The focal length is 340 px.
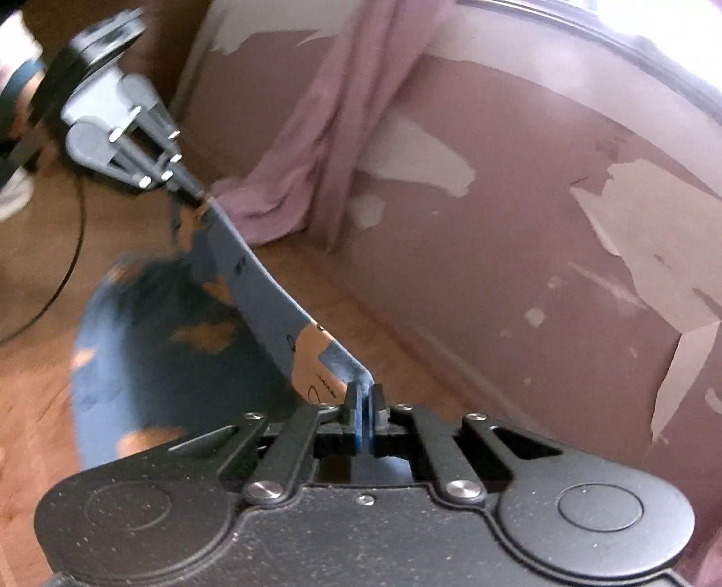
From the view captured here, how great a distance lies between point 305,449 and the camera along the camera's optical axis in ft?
0.240

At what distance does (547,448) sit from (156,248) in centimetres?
45.3

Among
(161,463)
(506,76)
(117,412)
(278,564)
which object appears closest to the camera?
(278,564)

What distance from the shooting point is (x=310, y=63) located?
0.631 metres

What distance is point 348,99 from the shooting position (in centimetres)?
48.9

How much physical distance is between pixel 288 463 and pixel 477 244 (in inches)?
18.91

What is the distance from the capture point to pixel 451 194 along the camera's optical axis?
500 millimetres

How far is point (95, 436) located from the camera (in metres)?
0.171

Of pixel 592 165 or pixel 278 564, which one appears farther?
pixel 592 165

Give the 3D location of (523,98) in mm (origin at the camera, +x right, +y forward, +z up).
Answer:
(239, 397, 329)

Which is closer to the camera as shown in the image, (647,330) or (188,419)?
(188,419)

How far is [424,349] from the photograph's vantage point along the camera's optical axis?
44.9 centimetres

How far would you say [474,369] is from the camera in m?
0.460

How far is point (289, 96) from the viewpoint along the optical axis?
682 millimetres

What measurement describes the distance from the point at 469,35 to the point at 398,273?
0.460 meters

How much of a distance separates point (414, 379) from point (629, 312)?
0.314 m

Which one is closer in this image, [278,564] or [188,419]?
[278,564]

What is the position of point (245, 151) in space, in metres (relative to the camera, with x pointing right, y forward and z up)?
(-0.331, 0.802, 0.440)

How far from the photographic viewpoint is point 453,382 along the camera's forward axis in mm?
415

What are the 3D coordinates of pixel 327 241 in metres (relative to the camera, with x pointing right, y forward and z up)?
(-0.072, 0.612, 0.134)

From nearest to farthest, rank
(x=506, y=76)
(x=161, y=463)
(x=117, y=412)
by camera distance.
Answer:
(x=161, y=463), (x=117, y=412), (x=506, y=76)

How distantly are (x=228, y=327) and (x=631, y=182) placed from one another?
53.8 cm

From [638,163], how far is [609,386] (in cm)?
31.9
